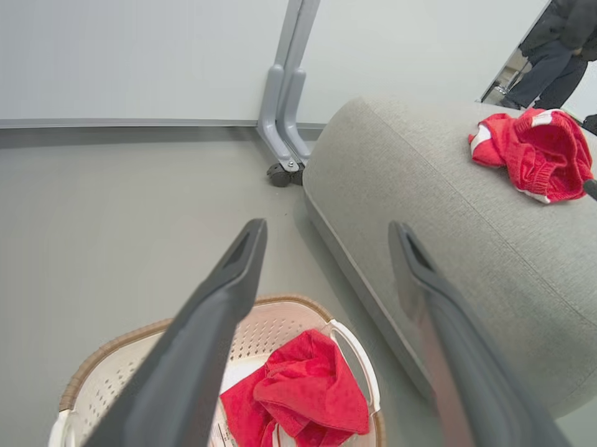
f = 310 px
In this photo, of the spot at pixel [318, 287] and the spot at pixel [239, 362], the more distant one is the spot at pixel [318, 287].
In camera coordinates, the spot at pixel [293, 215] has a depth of 0.741 meters.
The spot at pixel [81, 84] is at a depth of 0.593 meters.
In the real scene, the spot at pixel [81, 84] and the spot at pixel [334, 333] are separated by 0.651 meters, point to point.
